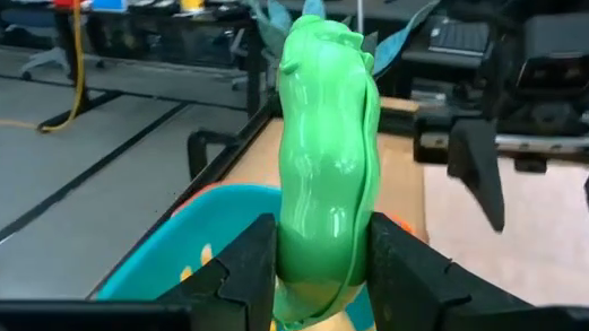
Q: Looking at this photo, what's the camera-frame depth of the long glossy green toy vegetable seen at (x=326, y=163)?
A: 91 mm
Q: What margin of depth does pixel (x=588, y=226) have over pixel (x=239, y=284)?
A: 357 mm
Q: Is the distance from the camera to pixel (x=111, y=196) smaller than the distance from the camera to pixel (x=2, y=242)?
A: no
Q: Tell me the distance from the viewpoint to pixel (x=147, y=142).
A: 2268 mm
